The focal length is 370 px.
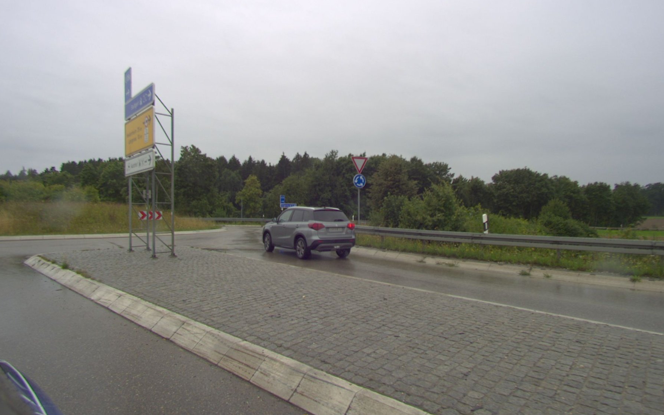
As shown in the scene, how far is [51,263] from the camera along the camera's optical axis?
842 cm

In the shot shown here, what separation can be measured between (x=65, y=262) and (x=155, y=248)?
123 inches

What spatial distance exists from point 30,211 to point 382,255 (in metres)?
19.7

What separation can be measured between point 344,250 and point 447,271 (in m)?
3.21

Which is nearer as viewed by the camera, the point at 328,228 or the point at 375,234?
the point at 328,228

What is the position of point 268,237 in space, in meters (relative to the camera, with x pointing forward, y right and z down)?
(13.40, -2.33, 1.07)

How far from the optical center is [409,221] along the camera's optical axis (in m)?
19.1

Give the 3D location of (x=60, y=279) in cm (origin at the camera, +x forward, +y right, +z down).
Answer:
(714, -533, 138)

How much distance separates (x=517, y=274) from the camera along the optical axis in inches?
385

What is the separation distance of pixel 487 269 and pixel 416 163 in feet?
196

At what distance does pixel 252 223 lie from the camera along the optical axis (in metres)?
51.3

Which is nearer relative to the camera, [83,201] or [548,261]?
[548,261]

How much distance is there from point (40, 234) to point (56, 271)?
36.2ft

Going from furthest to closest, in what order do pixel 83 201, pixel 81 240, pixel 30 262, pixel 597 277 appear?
pixel 83 201
pixel 81 240
pixel 30 262
pixel 597 277

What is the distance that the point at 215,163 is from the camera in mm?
57636

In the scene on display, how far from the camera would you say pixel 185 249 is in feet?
36.6

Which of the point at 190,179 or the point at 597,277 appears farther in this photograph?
the point at 190,179

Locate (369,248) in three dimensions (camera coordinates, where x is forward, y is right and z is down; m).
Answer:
(13.35, 1.37, 1.43)

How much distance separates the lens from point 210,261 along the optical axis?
344 inches

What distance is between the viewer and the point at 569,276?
28.0 feet

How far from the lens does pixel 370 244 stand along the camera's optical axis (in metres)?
14.3

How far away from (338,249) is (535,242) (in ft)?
17.6

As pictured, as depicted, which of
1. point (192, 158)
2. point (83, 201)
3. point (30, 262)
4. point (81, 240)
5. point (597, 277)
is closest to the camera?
point (597, 277)
